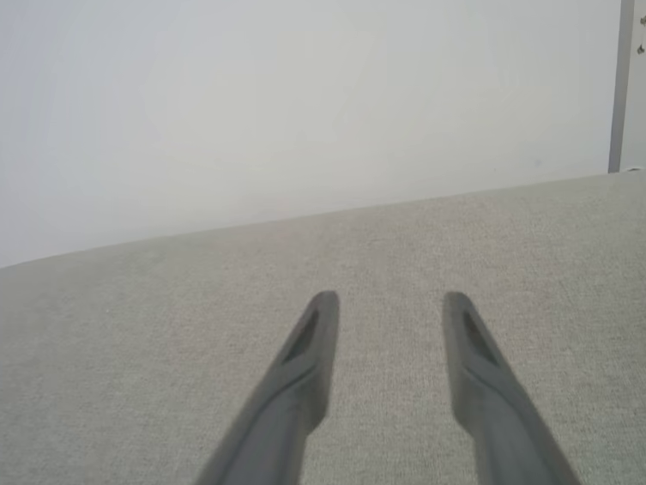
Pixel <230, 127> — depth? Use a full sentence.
The range from the camera to pixel <230, 127> is 64.2 cm.
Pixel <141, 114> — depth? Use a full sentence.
The range from the camera to pixel <141, 114> is 65.2 cm.
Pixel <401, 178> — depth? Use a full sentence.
The range from the camera to pixel <401, 178> is 63.9 cm.
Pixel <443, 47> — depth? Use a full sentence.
The range from the camera to pixel <443, 47> is 53.5 cm.
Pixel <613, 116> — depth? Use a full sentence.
The range from the camera to pixel <613, 116> is 53.5 cm.
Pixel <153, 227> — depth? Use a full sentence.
The range from the camera to pixel <153, 227> is 75.3 cm.
